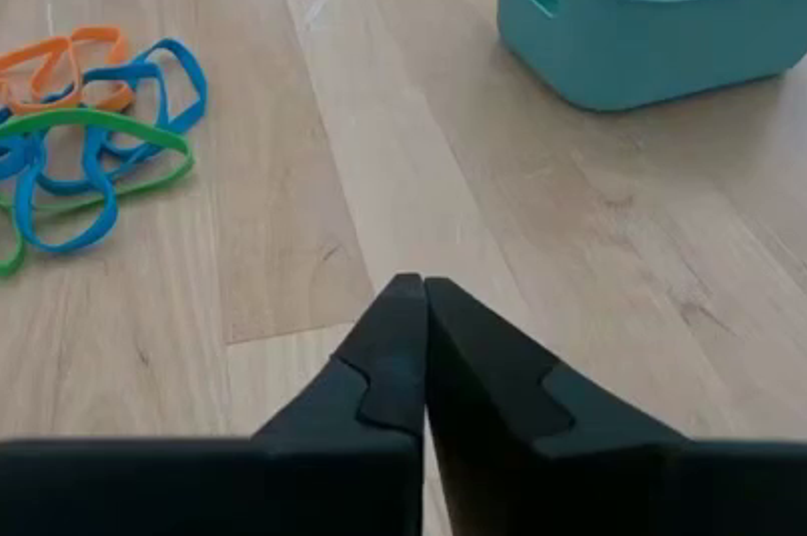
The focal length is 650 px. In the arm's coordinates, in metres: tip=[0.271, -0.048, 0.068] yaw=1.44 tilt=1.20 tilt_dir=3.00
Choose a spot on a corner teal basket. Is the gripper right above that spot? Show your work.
Corner teal basket: at (655, 15)
Going straight down, the gripper lands at: (404, 495)
Gap right in the picture ≈ 0.095 m
Gap up in the picture ≈ 0.147 m
Picture right, in the arm's axes = (cos(yaw), sin(yaw)) = (cos(1.44), sin(1.44)) = (0.130, 0.991)
Picture up, in the arm's axes = (-sin(yaw), cos(yaw)) = (-0.991, 0.130)
Move = gap right · picture right + gap up · picture up = 0.095 · (0.130, 0.991) + 0.147 · (-0.991, 0.130) = (-0.133, 0.113) m
Goal = tip + move = (0.271, -0.048) + (-0.133, 0.113) = (0.138, 0.065) m
Distance to move = √((-0.133)² + 0.113²) = 0.175 m
Lined up (within 0.02 m)? 0.175 ≥ 0.02, so no
